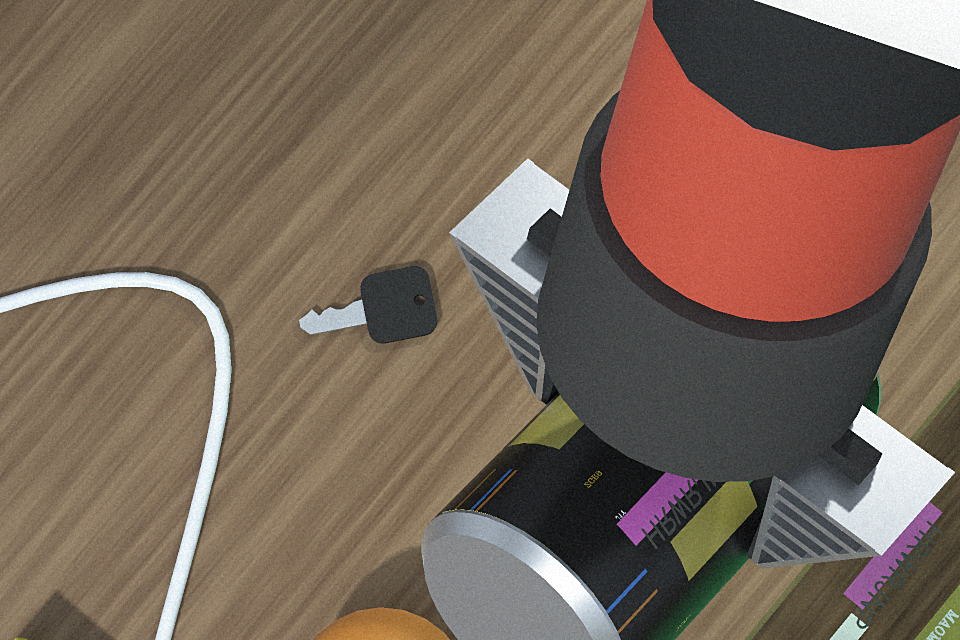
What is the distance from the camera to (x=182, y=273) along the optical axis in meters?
1.238

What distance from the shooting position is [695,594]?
89.7 centimetres

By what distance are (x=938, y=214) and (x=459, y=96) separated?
174 mm

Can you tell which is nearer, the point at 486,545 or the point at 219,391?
the point at 486,545

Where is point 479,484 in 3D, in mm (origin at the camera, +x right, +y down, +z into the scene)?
(0, 42, 894)

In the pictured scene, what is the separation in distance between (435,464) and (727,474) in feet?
1.287

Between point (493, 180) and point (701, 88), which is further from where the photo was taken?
point (493, 180)

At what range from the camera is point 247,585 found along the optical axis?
1226mm

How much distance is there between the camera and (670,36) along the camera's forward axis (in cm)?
74.9

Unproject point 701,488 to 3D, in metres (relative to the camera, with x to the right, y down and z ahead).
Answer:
(0.056, 0.043, 0.893)

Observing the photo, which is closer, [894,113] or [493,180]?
[894,113]

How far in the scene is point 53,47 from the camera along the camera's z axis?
4.092ft

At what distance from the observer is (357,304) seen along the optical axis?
1234mm

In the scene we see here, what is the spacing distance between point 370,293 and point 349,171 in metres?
0.045

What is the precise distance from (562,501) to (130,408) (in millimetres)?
382

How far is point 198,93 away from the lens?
1.245 m

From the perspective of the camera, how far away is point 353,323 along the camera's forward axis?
1233 millimetres

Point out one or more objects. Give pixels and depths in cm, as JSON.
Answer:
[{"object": "key", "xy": [383, 308], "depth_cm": 123.3}]
